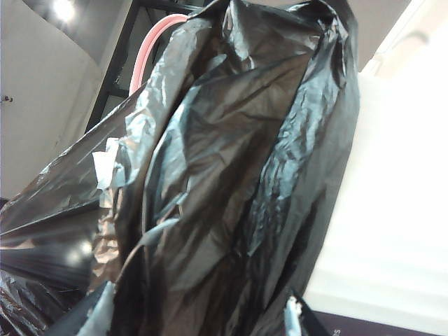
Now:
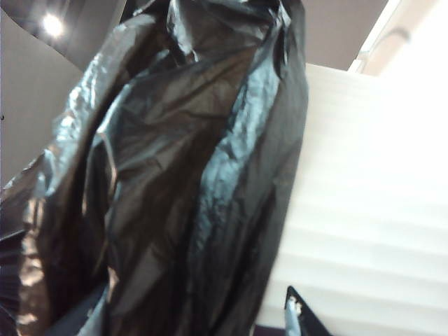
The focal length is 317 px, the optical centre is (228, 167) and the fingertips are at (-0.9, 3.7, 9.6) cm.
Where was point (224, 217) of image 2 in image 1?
[282, 211]
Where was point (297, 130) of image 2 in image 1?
[349, 135]
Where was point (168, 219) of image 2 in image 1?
[226, 210]
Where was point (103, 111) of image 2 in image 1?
[173, 111]
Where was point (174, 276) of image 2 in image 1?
[230, 260]
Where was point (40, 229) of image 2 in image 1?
[120, 214]
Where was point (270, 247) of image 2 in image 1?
[317, 239]
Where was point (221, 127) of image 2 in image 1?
[277, 128]
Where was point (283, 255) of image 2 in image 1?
[326, 246]
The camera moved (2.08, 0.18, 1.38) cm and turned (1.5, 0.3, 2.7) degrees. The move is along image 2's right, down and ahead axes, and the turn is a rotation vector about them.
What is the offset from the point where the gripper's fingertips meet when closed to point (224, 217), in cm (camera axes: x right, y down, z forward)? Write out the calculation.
Match in image 1: (282, 211)
Lens distortion: small
Corrected for the turn = (282, 211) rotated by (-1.5, -0.3, -2.7) degrees = (283, 217)
Shift in x = 283 − 224 = 59 px
Pixels from centre = 283 − 228 = 55 px
Depth = (focal length × move right − pixels from centre × move ahead) / shift = (317 × 2.08 − 55 × 1.38) / 59 = (659.36 − 75.9) / 59 = 583.46 / 59 = 9.9 cm
Right of the camera = (x − centre x) × depth / focal length = (224 − 228) × 9.9 / 317 = -0.1 cm
Down from the camera = (y − centre y) × depth / focal length = (217 − 167) × 9.9 / 317 = 1.6 cm
Offset = (right, down, depth) − fingertips = (-0.1, 1.6, 9.9) − (-0.9, 3.7, 9.6) = (0.8, -2.1, 0.3) cm
Between the fingers? maybe
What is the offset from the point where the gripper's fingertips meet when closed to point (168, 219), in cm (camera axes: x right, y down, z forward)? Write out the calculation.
Match in image 1: (226, 210)
Lens distortion: small
Corrected for the turn = (226, 210) rotated by (-1.5, -0.3, -2.7) degrees = (227, 219)
Shift in x = 227 − 168 = 59 px
Pixels from centre = 227 − 228 = -1 px
Depth = (focal length × move right − pixels from centre × move ahead) / shift = (317 × 2.08 − (-1) × 1.38) / 59 = (659.36 − (-1.38)) / 59 = 660.74 / 59 = 11.2 cm
Right of the camera = (x − centre x) × depth / focal length = (168 − 228) × 11.2 / 317 = -2.1 cm
Down from the camera = (y − centre y) × depth / focal length = (219 − 167) × 11.2 / 317 = 1.8 cm
Offset = (right, down, depth) − fingertips = (-2.1, 1.8, 11.2) − (-0.9, 3.7, 9.6) = (-1.2, -1.9, 1.6) cm
Between the fingers? no
